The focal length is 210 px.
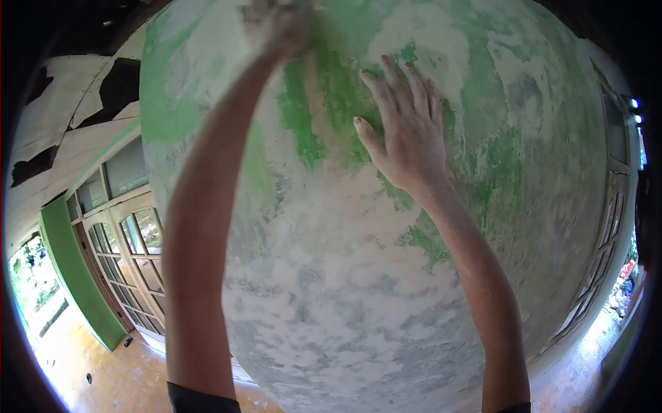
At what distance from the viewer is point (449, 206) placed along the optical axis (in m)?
0.217

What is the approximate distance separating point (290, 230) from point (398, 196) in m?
0.161

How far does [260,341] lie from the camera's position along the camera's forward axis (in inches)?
16.32

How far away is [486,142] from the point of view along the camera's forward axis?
237mm

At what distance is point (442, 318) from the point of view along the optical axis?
14.11 inches

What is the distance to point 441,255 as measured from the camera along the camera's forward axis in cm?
30.7

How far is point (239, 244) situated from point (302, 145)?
186mm

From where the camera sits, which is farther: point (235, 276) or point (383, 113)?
point (235, 276)

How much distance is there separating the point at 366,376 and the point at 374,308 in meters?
0.286

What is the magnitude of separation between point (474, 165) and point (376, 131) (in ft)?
0.519

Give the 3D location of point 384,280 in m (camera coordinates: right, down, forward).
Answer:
(0.091, 0.104, 0.328)

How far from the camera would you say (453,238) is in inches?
8.50

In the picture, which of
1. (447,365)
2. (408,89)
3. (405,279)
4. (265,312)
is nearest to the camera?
(408,89)

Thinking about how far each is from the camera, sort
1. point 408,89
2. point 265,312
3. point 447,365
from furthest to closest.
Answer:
point 447,365, point 265,312, point 408,89

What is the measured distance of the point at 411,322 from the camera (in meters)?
0.364

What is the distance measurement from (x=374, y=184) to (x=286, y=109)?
153mm

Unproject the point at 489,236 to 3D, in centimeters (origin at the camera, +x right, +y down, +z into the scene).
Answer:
(27.9, 3.5, 29.0)

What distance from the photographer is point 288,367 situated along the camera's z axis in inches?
17.85

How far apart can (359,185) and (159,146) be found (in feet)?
1.141

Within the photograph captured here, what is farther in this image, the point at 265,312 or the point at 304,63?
the point at 265,312

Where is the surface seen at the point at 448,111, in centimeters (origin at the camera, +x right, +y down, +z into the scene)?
(16.5, -14.5, 23.1)

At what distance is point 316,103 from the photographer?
0.241 m

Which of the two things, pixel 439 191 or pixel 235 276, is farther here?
pixel 235 276
